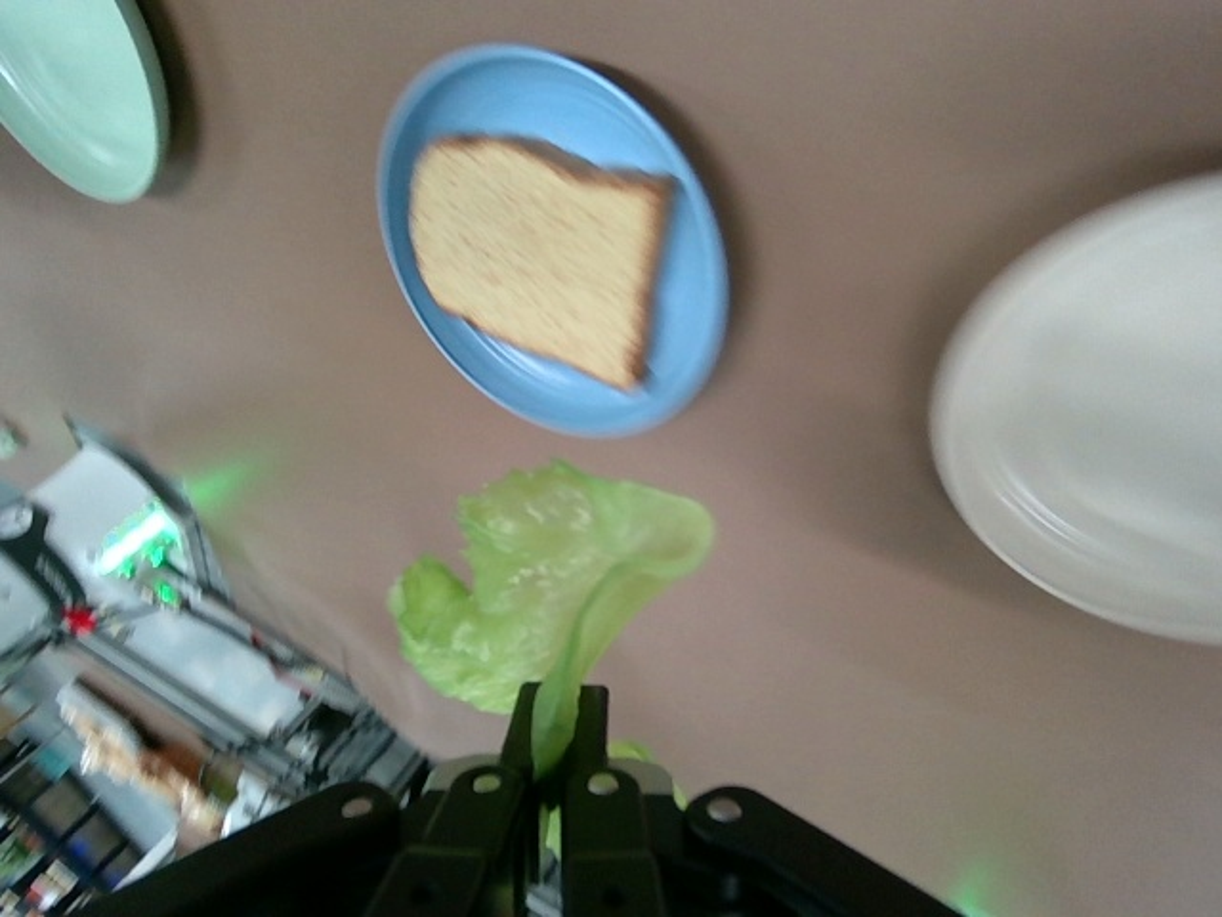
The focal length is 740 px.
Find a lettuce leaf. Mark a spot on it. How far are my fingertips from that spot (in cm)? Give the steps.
Where the fingertips would meet: at (567, 730), depth ≈ 16.4 cm
Lettuce leaf: at (550, 583), depth ≈ 13.6 cm
Forward = object depth - fingertip depth = 13.6 - 16.4 = -2.8 cm
Right of the fingertips ≈ -0.1 cm
Down from the fingertips ≈ -3.7 cm
Distance = sqrt(forward^2 + right^2 + down^2) = sqrt((-2.8)^2 + (-0.1)^2 + (-3.7)^2) = 4.6 cm
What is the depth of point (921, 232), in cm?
30.5
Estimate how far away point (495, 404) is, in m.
0.499
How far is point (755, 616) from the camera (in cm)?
49.9
